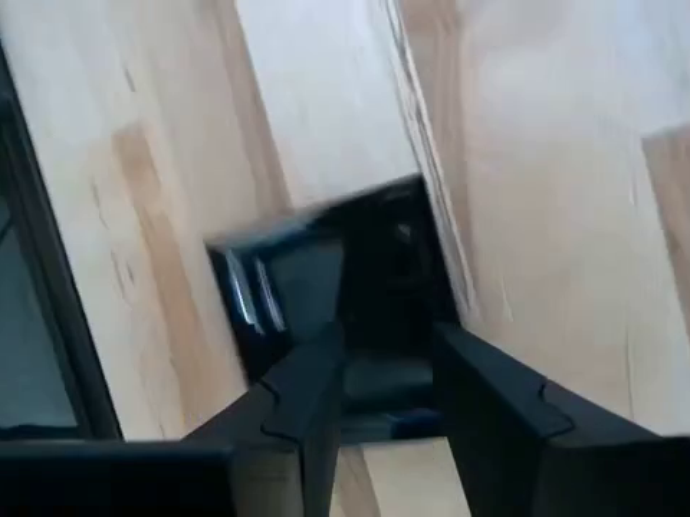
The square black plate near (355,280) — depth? 131 millimeters
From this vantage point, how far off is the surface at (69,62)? 162 millimeters
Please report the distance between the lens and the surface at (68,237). 173 millimeters
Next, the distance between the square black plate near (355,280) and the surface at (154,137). 83 millimeters
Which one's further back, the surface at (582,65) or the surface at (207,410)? the surface at (207,410)
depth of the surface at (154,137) 153 millimeters
